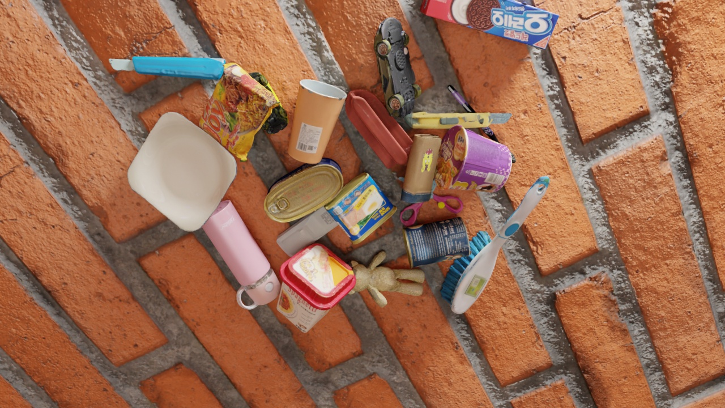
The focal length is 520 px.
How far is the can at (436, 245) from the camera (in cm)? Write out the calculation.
Opposite edges: (405, 247), (467, 235)
Physical span across the line of sight ≈ 11.5 cm
Apparent span = √((467 − 405)² + (247 − 235)²) = 63 px
Distance from the camera = focal length × physical span / apparent span = 520 × 11.5 / 63 = 94.9 cm
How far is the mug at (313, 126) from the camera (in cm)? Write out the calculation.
Opposite edges: (324, 82), (308, 163)
Physical span across the line of sight ≈ 13.6 cm
Apparent span = √((324 − 308)² + (163 − 82)²) = 83 px
Distance from the camera = focal length × physical span / apparent span = 520 × 13.6 / 83 = 85.2 cm
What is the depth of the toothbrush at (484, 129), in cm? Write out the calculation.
Opposite edges: (447, 85), (515, 162)
Physical span across the line of sight ≈ 17.8 cm
Apparent span = √((515 − 447)² + (162 − 85)²) = 103 px
Distance from the camera = focal length × physical span / apparent span = 520 × 17.8 / 103 = 89.9 cm
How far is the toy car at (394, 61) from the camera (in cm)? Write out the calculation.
Opposite edges: (387, 18), (406, 115)
Physical span across the line of sight ≈ 15.9 cm
Apparent span = √((406 − 387)² + (115 − 18)²) = 99 px
Distance from the camera = focal length × physical span / apparent span = 520 × 15.9 / 99 = 83.5 cm
